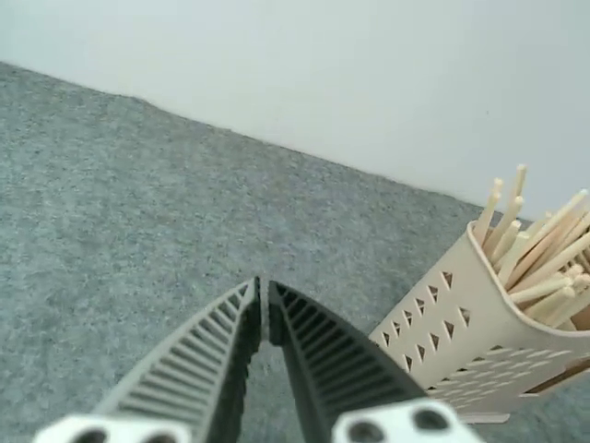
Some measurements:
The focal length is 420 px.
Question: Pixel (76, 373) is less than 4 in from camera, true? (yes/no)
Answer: no

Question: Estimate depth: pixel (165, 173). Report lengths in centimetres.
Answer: Around 42.5 cm.

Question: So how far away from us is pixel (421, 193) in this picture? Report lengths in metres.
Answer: The camera is 0.594 m from pixel (421, 193).

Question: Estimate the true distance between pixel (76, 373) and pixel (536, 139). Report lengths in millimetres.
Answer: It comes to 562 mm.

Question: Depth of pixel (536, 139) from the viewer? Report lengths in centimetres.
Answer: I'd estimate 53.6 cm.

